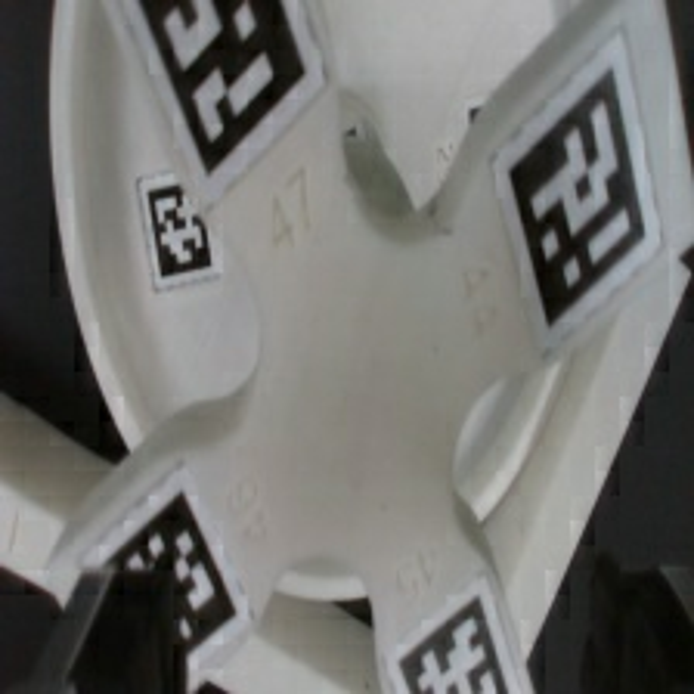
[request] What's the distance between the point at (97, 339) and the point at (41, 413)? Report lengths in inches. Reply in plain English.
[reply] About 1.8 inches, straight-line.
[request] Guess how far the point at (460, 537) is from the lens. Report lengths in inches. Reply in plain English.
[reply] Maybe 4.1 inches.
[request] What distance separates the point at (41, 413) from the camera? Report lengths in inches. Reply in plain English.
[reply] The point at (41, 413) sits about 8.2 inches away.
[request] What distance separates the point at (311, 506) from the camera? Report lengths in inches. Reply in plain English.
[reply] 3.9 inches from the camera.
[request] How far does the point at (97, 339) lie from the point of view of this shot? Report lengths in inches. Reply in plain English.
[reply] It's about 7.3 inches away.
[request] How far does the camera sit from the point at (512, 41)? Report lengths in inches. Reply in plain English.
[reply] 7.3 inches, roughly.
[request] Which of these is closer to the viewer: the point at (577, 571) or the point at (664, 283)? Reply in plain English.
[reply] The point at (664, 283), I think.
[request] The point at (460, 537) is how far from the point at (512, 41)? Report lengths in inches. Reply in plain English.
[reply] Just about 4.9 inches.
